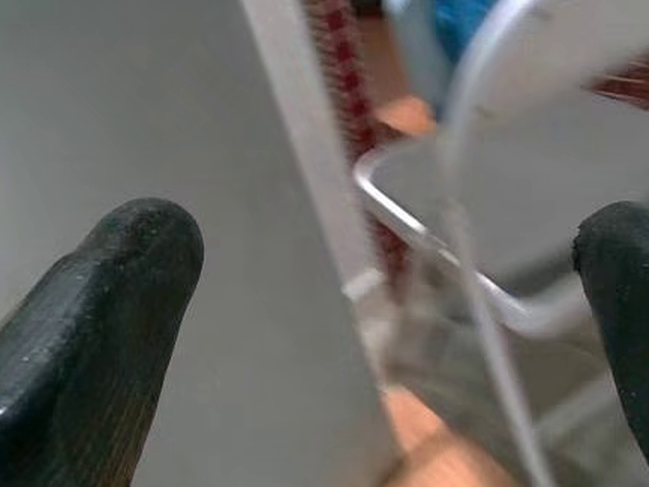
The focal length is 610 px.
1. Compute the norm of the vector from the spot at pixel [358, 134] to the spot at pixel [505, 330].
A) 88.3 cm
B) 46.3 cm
B) 46.3 cm
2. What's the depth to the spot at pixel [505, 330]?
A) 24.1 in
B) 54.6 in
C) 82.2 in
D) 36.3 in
A) 24.1 in
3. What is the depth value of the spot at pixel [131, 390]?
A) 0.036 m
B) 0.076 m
B) 0.076 m
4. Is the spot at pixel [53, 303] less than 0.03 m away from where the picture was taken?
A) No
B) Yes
A) No
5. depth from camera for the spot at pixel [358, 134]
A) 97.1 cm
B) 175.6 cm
A) 97.1 cm
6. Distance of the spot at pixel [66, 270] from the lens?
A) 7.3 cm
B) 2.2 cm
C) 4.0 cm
A) 7.3 cm
